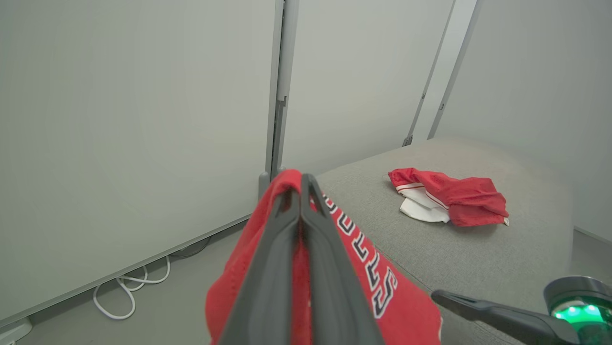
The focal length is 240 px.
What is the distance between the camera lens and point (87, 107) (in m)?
0.42

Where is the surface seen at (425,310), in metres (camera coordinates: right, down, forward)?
(0.062, 0.075, 0.118)

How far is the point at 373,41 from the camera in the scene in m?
0.89

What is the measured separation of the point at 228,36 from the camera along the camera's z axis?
1.777 ft

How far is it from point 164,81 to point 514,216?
2.704 feet

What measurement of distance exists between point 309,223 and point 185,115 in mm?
570

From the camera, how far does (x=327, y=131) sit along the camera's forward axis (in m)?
0.94

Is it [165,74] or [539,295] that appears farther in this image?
[165,74]

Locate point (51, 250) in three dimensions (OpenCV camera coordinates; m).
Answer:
(-0.541, 0.180, 0.461)

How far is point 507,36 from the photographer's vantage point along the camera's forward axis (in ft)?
3.37

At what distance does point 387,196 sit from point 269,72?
0.46m

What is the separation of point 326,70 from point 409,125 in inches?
34.41

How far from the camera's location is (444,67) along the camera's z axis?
125.5 centimetres

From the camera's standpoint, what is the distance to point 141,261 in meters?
0.62

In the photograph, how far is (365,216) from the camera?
0.48 meters

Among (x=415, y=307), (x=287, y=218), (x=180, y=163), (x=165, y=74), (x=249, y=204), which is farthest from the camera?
(x=249, y=204)

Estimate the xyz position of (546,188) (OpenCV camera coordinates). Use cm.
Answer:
(73.2, 7.0, 68.1)

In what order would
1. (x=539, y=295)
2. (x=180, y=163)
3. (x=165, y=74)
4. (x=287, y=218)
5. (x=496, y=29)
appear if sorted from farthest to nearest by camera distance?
(x=496, y=29), (x=180, y=163), (x=165, y=74), (x=539, y=295), (x=287, y=218)

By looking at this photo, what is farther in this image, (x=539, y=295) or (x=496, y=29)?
(x=496, y=29)

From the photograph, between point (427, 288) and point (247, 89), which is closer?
point (427, 288)

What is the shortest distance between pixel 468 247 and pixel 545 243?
0.665 ft

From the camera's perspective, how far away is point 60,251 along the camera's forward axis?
0.47 m

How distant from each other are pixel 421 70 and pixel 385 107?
0.33m
